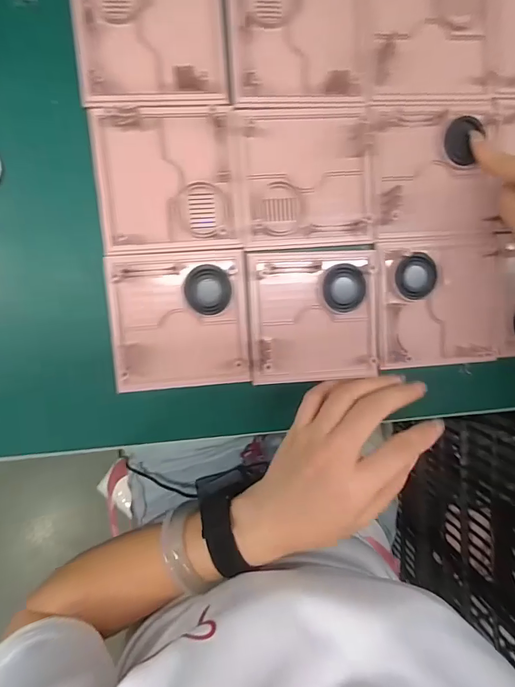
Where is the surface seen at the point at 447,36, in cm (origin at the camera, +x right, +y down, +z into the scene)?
(15.3, -24.8, 32.4)

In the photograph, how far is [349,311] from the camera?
337 millimetres

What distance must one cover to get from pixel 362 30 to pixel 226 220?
18.4 cm

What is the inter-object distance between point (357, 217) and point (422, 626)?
0.284 metres

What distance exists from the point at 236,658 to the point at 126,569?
6.55 inches

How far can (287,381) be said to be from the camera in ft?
1.112

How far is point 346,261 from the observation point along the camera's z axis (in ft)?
1.108

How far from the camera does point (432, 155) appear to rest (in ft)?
1.080

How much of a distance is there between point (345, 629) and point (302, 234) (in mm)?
267

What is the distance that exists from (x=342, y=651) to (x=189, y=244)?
0.935 feet

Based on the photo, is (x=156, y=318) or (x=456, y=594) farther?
(x=456, y=594)

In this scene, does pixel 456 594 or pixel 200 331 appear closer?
pixel 200 331

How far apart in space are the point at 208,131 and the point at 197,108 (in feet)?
0.063

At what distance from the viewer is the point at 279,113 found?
0.316m

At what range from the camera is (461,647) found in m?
0.232

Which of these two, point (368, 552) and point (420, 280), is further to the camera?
point (368, 552)

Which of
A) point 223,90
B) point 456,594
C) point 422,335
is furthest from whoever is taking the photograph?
point 456,594

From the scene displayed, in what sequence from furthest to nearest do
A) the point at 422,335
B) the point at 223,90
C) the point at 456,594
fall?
the point at 456,594 → the point at 422,335 → the point at 223,90

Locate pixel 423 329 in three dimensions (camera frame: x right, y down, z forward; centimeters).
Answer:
(14.5, -1.2, 34.8)

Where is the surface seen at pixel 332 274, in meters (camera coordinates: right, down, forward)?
(0.061, -0.057, 0.329)

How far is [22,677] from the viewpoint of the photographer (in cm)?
22.0

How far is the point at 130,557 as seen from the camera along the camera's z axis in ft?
1.113

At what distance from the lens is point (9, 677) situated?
221 mm
